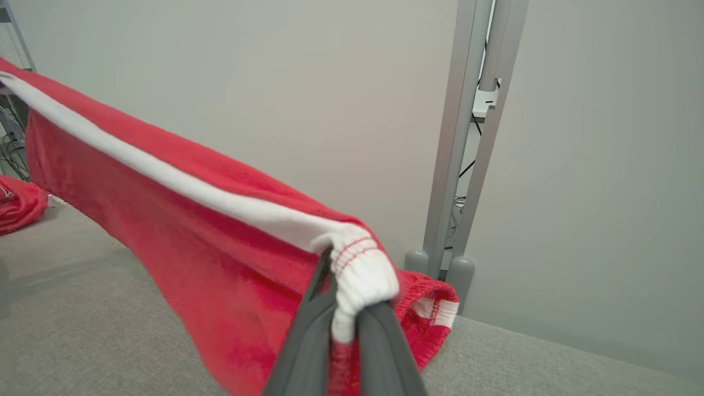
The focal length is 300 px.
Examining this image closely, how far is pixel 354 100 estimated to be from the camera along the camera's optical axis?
41.4cm

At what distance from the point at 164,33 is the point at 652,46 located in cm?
64.6

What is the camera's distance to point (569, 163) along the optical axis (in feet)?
1.17

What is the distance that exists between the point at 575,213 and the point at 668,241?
4.11 inches

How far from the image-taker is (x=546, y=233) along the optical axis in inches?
15.78

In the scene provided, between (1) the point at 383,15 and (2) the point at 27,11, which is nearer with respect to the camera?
(1) the point at 383,15

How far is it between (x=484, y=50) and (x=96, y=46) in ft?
2.28

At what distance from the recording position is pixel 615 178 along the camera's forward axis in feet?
1.12

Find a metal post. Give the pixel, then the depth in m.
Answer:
[458,139], 0.388 m

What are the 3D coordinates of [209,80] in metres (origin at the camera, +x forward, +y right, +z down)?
(0.490, -0.239, -0.197)

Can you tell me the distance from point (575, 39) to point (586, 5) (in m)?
0.03

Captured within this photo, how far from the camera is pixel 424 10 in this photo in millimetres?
339

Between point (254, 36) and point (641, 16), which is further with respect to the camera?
point (254, 36)

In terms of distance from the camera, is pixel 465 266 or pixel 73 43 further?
pixel 73 43

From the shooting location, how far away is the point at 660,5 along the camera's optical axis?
26.8 centimetres

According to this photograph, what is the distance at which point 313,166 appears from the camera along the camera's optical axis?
48.8 centimetres

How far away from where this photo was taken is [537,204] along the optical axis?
1.282 ft

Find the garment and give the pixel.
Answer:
(197, 246)

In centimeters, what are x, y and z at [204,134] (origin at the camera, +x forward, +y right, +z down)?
(54.5, -27.3, -11.8)
